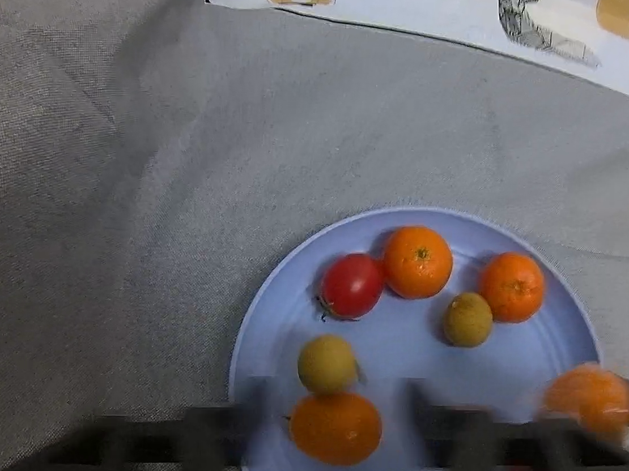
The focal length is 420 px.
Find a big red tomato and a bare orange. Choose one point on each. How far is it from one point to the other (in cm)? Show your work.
Big red tomato: at (352, 283), depth ≈ 20.3 cm
Bare orange: at (415, 255), depth ≈ 20.7 cm
Gap across the image ≈ 3.4 cm
Depth gap = 20.7 - 20.3 = 0.4 cm
Straight-line distance = √(gap across the image² + depth gap²) = √(3.4² + 0.4²) = 3.4 cm
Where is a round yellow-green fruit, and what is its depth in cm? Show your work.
Position in the image: (469, 316)
Opposite edges: (467, 292), (467, 347)
Size in pixels = 347 - 292 = 55 px
Actual size ≈ 2.8 cm
Depth = focal length · actual size / size in pixels = 420 · 2.8 / 55 = 21.4 cm
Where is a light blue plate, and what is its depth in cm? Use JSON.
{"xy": [396, 342], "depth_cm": 21.4}
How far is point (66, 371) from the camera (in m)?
0.165
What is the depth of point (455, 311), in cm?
20.7
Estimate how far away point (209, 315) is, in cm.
21.2
